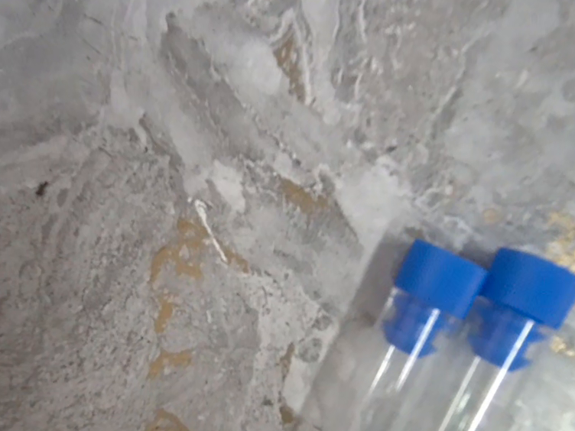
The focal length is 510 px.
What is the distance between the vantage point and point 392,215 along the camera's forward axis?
117 millimetres

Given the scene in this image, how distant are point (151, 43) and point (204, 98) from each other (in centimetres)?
1.8

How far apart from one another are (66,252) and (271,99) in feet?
0.199

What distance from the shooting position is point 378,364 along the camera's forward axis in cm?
11.5

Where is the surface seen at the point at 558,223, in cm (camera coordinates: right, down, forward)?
(5.5, 0.3, 11.3)

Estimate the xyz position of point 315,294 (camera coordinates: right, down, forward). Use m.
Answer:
(0.006, 0.018, 0.117)

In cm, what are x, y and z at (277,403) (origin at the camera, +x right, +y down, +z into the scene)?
(-0.3, 4.2, 11.7)

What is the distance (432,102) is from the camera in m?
0.118

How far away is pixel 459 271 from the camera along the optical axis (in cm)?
10.2

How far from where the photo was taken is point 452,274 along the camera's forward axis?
0.102 meters

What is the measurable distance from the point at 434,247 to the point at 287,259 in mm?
32

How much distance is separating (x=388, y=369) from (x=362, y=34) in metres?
0.068

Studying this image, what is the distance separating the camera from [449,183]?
0.116m

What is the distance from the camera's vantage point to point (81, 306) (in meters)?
0.123

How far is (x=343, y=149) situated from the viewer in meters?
0.119

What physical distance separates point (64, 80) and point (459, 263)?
0.099 meters

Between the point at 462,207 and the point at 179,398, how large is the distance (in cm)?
7.6

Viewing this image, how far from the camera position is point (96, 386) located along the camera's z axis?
121 millimetres
